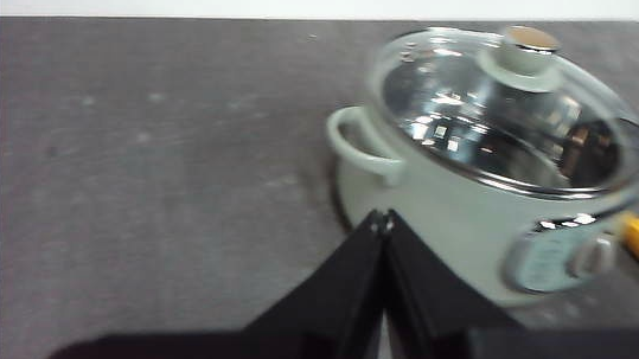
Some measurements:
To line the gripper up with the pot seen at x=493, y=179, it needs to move 7.3 cm to the right.
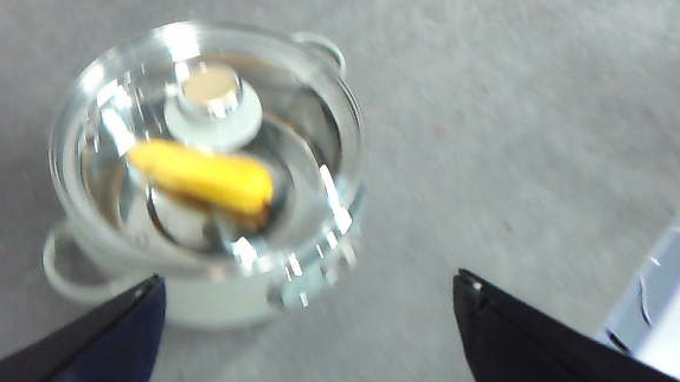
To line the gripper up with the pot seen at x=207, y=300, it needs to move 7.7 cm to the left.
